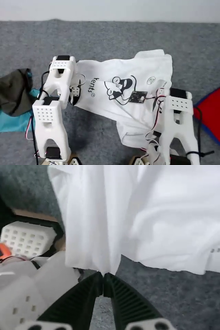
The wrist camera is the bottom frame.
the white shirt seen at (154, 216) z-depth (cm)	13
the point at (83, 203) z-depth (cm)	14
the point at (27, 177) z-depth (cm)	15
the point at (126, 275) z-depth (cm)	17
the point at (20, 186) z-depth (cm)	16
